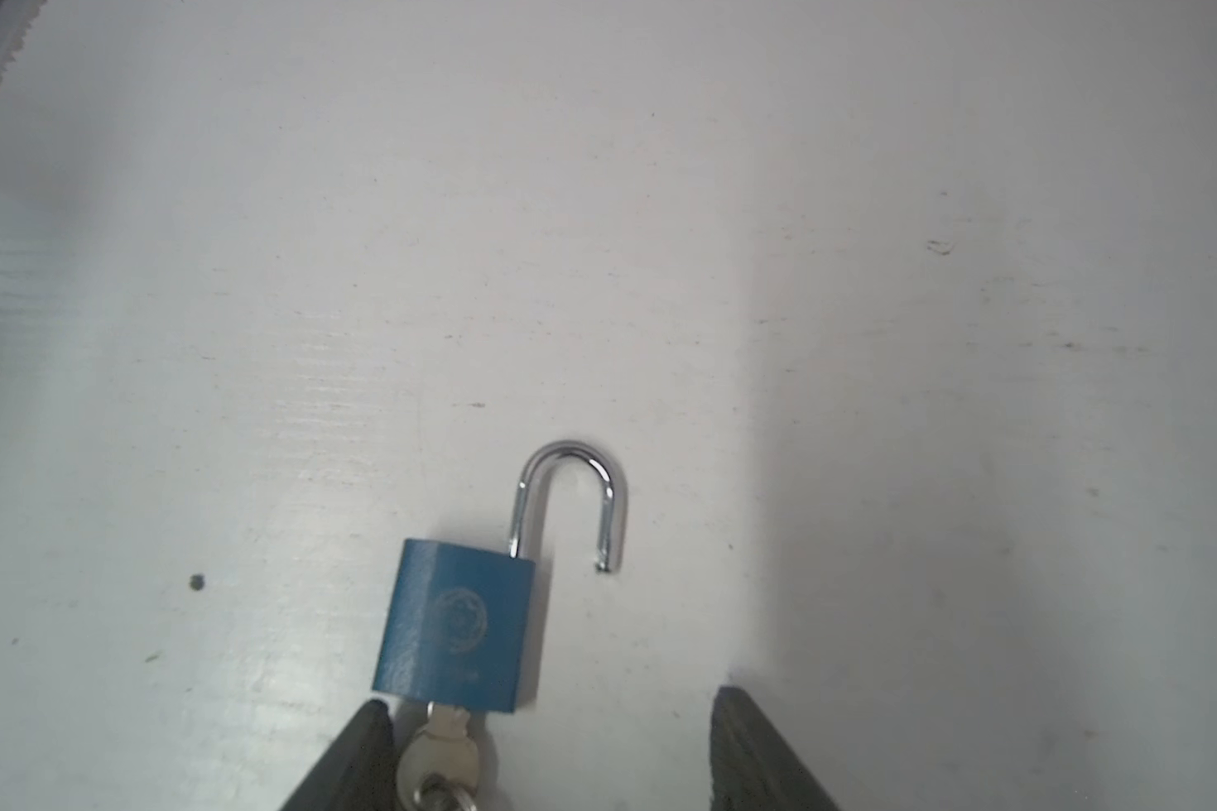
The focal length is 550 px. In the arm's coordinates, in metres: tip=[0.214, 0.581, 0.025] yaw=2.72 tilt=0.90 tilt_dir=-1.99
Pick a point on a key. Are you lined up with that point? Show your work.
Key: pixel (444, 755)
Going straight down, the gripper lands at: (530, 736)
Gap right in the picture ≈ -0.014 m
Gap up in the picture ≈ -0.003 m
Picture right, in the arm's axes = (cos(yaw), sin(yaw)) = (cos(2.72), sin(2.72)) = (-0.912, 0.409)
Picture up, in the arm's axes = (-sin(yaw), cos(yaw)) = (-0.409, -0.912)
Move = gap right * picture right + gap up * picture up = -0.014 * (-0.912, 0.409) + (-0.003) * (-0.409, -0.912) = (0.014, -0.003) m
New position = tip + move = (0.214, 0.581) + (0.014, -0.003) = (0.228, 0.578) m
Length of the move = sqrt(0.014^2 + (-0.003)^2) = 0.014 m
Lined up (within 0.02 m)? 0.014 < 0.02, so yes
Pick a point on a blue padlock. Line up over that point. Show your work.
Blue padlock: pixel (460, 635)
Going straight down, the gripper lands at: (530, 736)
Gap right in the picture ≈ -0.012 m
Gap up in the picture ≈ 0.014 m
Picture right, in the arm's axes = (cos(yaw), sin(yaw)) = (cos(2.72), sin(2.72)) = (-0.912, 0.409)
Picture up, in the arm's axes = (-sin(yaw), cos(yaw)) = (-0.409, -0.912)
Move = gap right * picture right + gap up * picture up = -0.012 * (-0.912, 0.409) + 0.014 * (-0.409, -0.912) = (0.005, -0.018) m
New position = tip + move = (0.214, 0.581) + (0.005, -0.018) = (0.219, 0.563) m
Length of the move = sqrt(0.005^2 + (-0.018)^2) = 0.019 m
Lined up before moving (within 0.02 m)? 0.019 < 0.02, so yes
